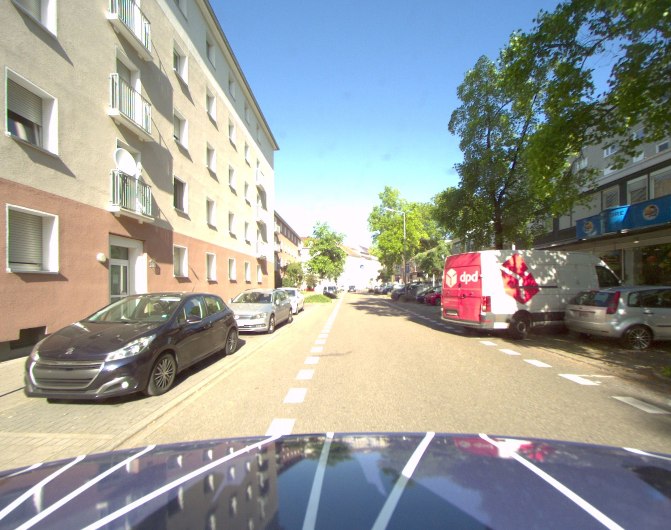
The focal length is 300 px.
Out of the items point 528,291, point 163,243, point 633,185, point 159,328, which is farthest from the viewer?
point 633,185

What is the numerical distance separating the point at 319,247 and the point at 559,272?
21.1 meters

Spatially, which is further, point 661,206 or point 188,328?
point 661,206

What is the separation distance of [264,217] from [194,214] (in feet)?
38.0

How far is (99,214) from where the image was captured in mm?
8377

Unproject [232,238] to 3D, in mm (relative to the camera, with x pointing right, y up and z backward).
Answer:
(-6320, 1566, -18240)

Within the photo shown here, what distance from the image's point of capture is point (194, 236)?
1368cm

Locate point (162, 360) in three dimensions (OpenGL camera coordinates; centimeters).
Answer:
(-253, -139, -420)

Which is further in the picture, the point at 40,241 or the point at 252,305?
the point at 252,305

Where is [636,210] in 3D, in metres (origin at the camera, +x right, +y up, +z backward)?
(12.40, 2.19, -12.71)

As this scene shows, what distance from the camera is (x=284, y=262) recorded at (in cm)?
4952

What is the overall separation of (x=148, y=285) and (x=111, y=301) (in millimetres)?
1305

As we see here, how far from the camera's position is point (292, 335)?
10.2 metres

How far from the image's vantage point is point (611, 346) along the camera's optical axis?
807 cm

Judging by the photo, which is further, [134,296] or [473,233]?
[473,233]

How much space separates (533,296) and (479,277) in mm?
1704

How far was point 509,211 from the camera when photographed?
1517 centimetres

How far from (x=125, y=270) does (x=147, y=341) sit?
285 inches

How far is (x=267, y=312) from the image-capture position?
376 inches

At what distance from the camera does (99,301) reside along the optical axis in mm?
8202

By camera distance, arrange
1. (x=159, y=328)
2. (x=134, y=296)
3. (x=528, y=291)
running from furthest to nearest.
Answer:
(x=134, y=296) > (x=528, y=291) > (x=159, y=328)

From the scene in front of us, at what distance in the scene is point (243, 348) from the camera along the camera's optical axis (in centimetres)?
793

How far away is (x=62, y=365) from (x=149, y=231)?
317 inches
